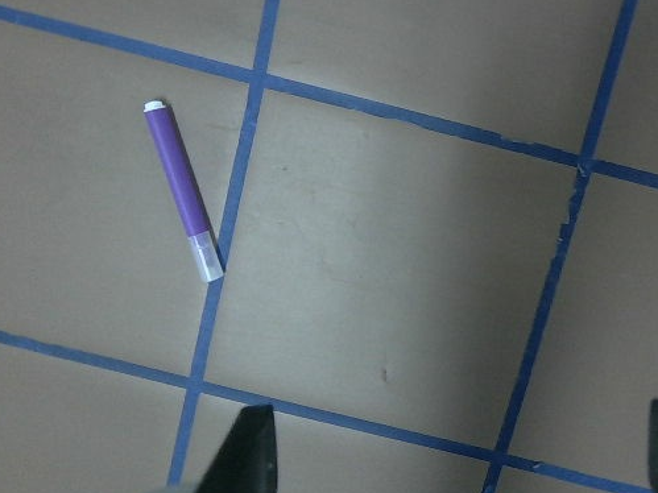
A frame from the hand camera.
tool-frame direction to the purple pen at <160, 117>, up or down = up
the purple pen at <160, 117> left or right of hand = left
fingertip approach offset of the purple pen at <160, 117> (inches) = 10.9
